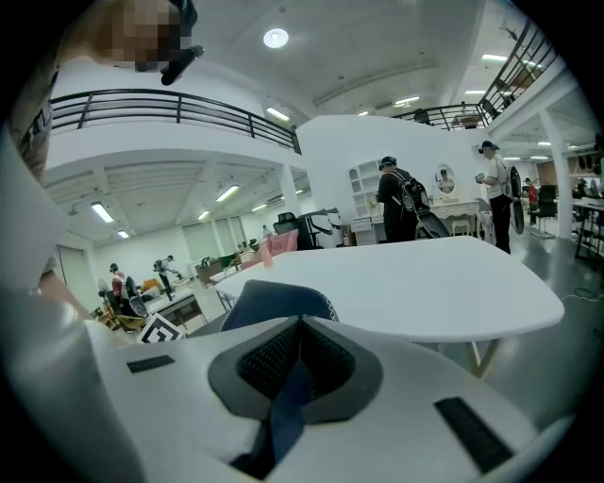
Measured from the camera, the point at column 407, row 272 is 36 cm away.
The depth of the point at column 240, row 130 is 233 cm.
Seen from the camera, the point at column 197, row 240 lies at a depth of 476 cm.
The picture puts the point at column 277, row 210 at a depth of 640 cm.
